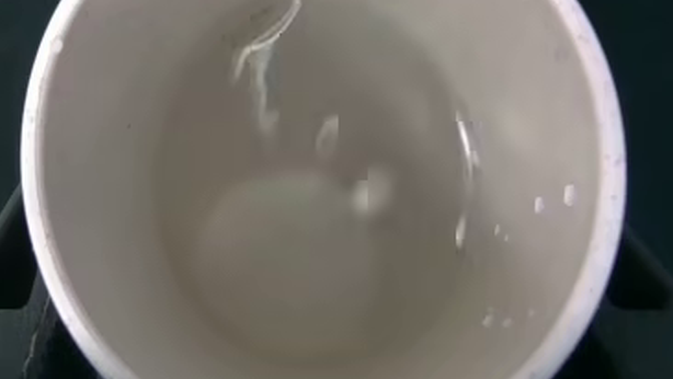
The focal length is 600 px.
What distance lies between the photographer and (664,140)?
222 millimetres

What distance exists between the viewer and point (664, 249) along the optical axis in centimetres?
23.0

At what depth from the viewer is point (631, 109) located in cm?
22.2

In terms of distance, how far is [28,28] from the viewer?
0.955 ft

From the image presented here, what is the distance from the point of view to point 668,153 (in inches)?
8.75

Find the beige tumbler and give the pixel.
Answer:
(326, 159)
